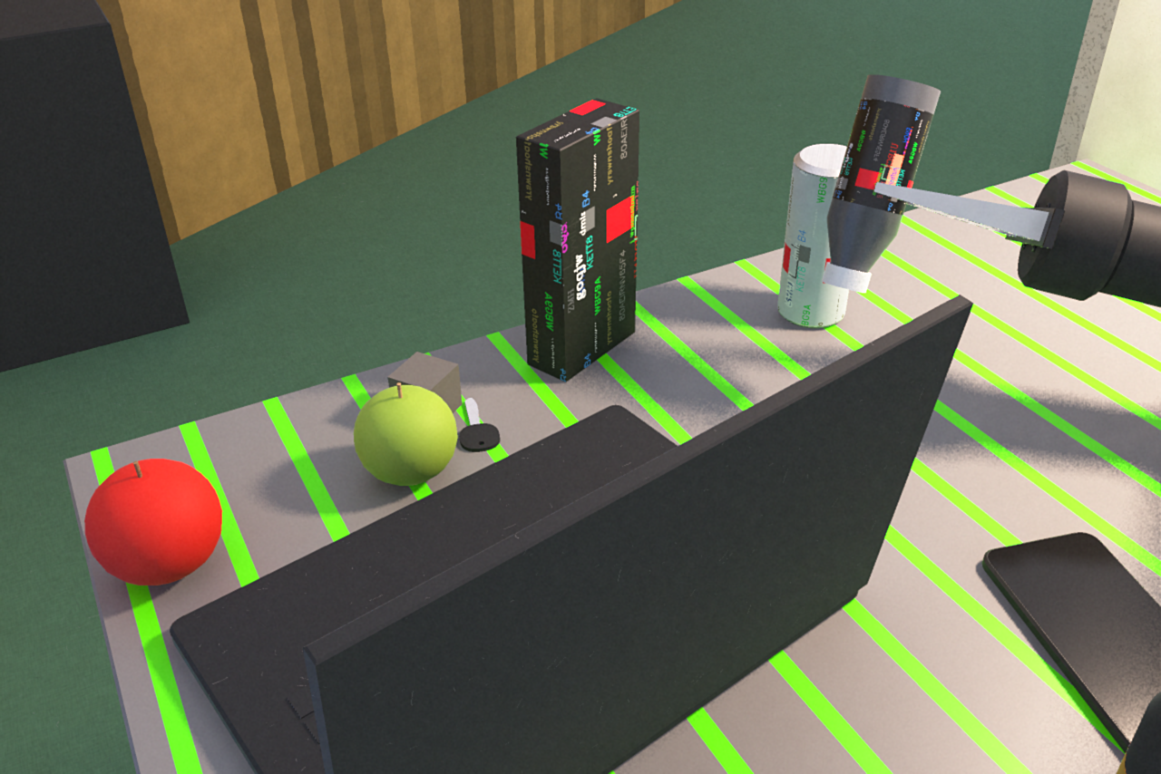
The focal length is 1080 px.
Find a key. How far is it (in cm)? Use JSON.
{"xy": [478, 431], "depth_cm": 73.6}
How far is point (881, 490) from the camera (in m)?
0.538
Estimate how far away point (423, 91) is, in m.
3.606
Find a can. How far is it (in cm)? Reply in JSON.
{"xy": [811, 241], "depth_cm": 79.6}
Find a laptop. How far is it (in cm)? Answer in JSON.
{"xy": [577, 585], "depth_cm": 39.3}
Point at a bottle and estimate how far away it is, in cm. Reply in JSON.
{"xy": [872, 161], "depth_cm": 68.5}
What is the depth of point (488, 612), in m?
0.364
